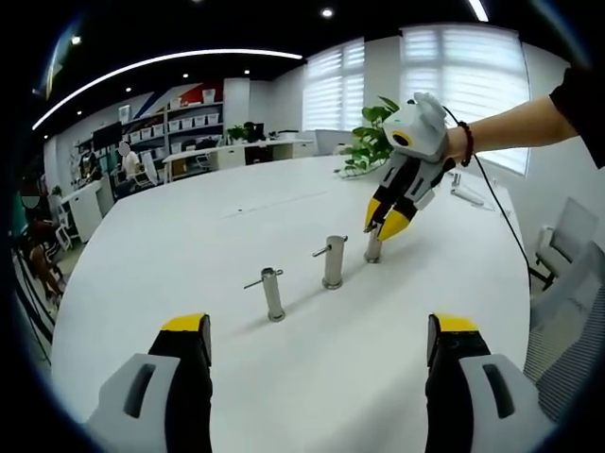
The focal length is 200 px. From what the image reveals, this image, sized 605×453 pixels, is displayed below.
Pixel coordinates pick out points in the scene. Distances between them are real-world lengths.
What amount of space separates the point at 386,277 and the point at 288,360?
169 millimetres

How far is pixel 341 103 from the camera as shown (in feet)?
10.285

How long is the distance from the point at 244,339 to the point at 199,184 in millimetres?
702

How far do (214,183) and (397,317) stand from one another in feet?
2.431

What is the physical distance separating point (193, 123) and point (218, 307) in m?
5.332

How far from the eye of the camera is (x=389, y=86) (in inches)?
86.70

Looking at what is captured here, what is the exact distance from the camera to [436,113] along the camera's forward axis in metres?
0.164

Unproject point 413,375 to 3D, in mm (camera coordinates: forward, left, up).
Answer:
(131, -91, -135)

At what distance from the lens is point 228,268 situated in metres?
0.267

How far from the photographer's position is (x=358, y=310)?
8.21 inches

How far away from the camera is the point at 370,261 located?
289mm

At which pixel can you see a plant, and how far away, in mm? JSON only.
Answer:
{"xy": [373, 132], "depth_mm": 699}

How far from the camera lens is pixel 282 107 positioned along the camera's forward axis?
465.8 centimetres

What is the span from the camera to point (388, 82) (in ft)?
7.173

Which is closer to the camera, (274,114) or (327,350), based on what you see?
(327,350)

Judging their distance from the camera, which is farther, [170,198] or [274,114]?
[274,114]

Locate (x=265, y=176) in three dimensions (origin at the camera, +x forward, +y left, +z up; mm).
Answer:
(761, 195, 213)

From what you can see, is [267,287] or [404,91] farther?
[404,91]
